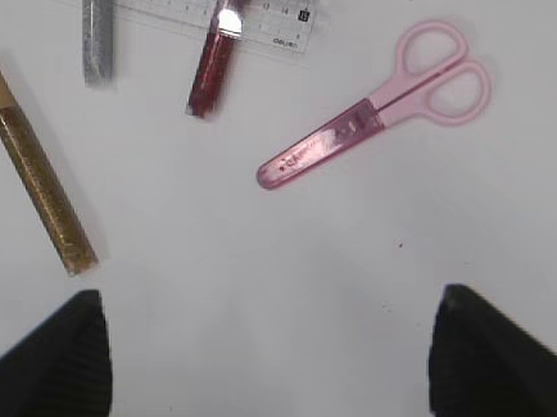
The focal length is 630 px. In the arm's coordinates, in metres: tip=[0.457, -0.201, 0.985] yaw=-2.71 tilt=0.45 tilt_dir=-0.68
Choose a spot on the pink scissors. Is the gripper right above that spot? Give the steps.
Pink scissors: at (379, 121)
Going straight down, the gripper lands at: (341, 212)
Gap right in the image ~ 0.018 m
Gap up in the image ~ 0.046 m
Image right, in the arm's axes = (cos(yaw), sin(yaw)) = (cos(-2.71), sin(-2.71)) = (-0.908, -0.418)
Image up, in the arm's axes = (-sin(yaw), cos(yaw)) = (0.418, -0.908)
Move = gap right * image right + gap up * image up = 0.018 * (-0.908, -0.418) + 0.046 * (0.418, -0.908) = (0.003, -0.049) m
Goal = tip + move = (0.457, -0.201) + (0.003, -0.049) = (0.460, -0.250) m
Length of the move = sqrt(0.003**2 + (-0.049)**2) = 0.049 m
Lined up (within 0.02 m)? 0.049 >= 0.02, so no
